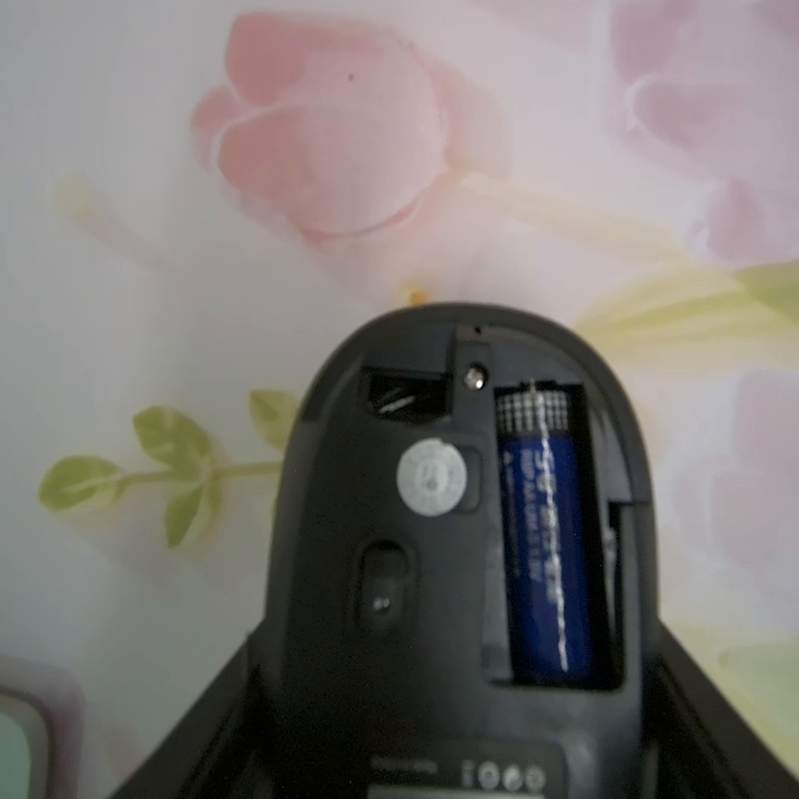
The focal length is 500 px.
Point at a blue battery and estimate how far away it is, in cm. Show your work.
Location: (549, 584)
Endpoints: (506, 538), (584, 532)
Apparent size = sqrt((584 - 506)^2 + (538 - 532)^2) = 78 px
True size ≈ 1.1 cm
Depth = focal length * true size / apparent size = 500 * 1.1 / 78 = 7.1 cm
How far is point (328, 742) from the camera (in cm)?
6.5
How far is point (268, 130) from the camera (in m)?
0.127
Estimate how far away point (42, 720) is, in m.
0.136
